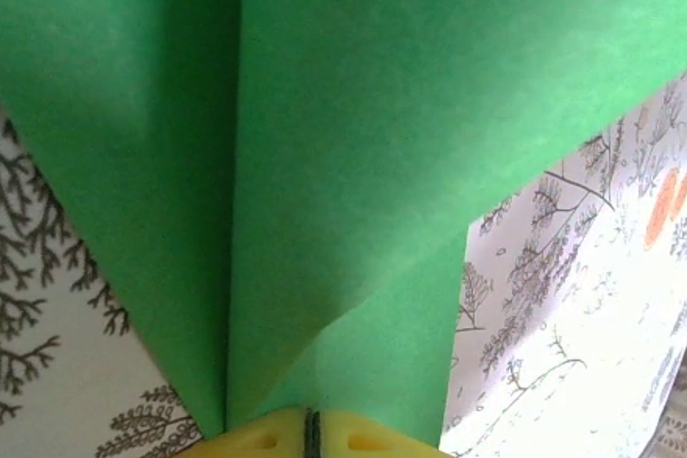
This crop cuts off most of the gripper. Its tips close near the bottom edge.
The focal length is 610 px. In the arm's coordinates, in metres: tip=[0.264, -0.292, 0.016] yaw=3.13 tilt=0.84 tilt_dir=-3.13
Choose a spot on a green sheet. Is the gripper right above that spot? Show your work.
Green sheet: at (419, 77)
Going straight down, the gripper lands at: (296, 431)
Error right in the picture ≈ -0.005 m (measured in the arm's xy plane; from this camera angle, the point appears right of the landing spot)
Error up in the picture ≈ 0.059 m
Picture right, in the arm's axes = (cos(yaw), sin(yaw)) = (cos(3.13), sin(3.13)) = (-1.000, 0.012)
Picture up, in the arm's axes = (-sin(yaw), cos(yaw)) = (-0.012, -1.000)
Move = error right * picture right + error up * picture up = -0.005 * (-1.000, 0.012) + 0.059 * (-0.012, -1.000) = (0.004, -0.059) m
Target = tip + move = (0.264, -0.292) + (0.004, -0.059) = (0.268, -0.351) m
Distance to move = sqrt(0.004^2 + (-0.059)^2) = 0.059 m
Lined up (within 0.02 m)? 0.059 >= 0.02, so no
